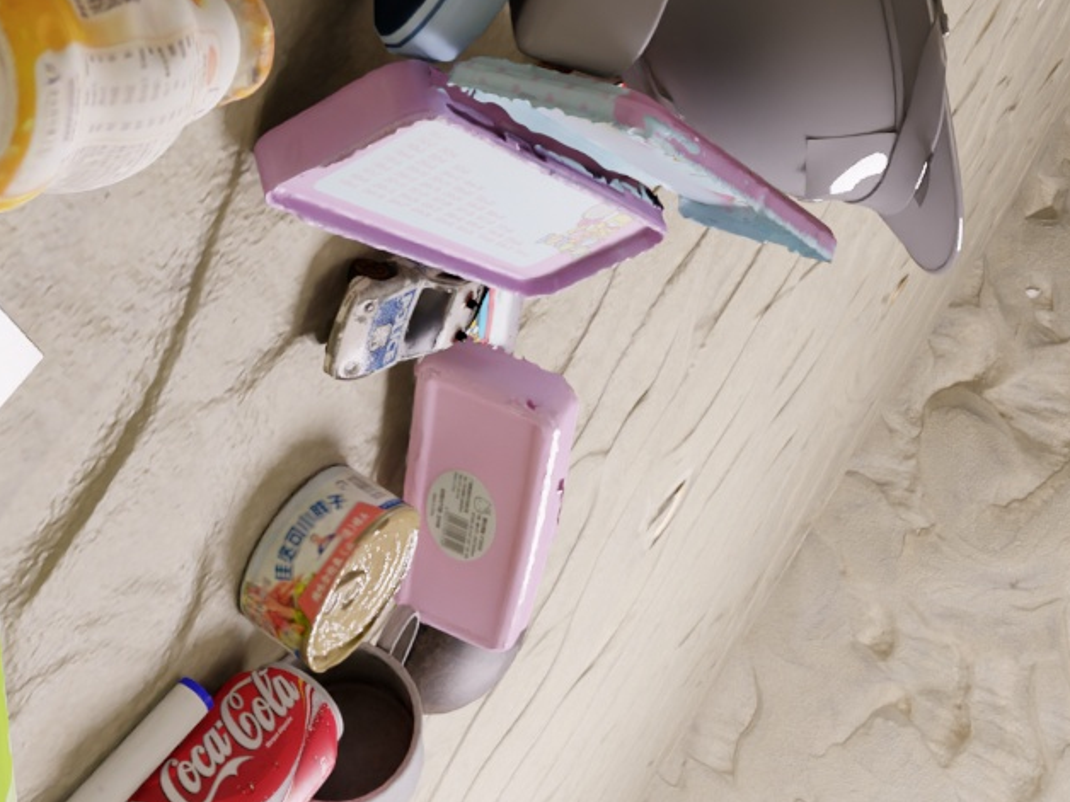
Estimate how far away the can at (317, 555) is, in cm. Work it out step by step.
Endpoints: (383, 487), (277, 643)
Physical size ≈ 8.6 cm
Size in pixels = √((383 - 277)² + (643 - 487)²) = 189 px
Focal length ≈ 1560 px
Depth = focal length · physical size / size in pixels = 1560 · 8.6 / 189 = 71.0 cm
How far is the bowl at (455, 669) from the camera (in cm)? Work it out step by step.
Endpoints: (405, 661), (513, 661)
Physical size ≈ 6.6 cm
Size in pixels = 513 - 405 = 108 px
Depth = focal length · physical size / size in pixels = 1560 · 6.6 / 108 = 95.3 cm
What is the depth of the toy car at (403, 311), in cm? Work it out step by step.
Endpoints: (333, 319), (476, 319)
Physical size ≈ 5.9 cm
Size in pixels = 476 - 333 = 143 px
Depth = focal length · physical size / size in pixels = 1560 · 5.9 / 143 = 64.4 cm
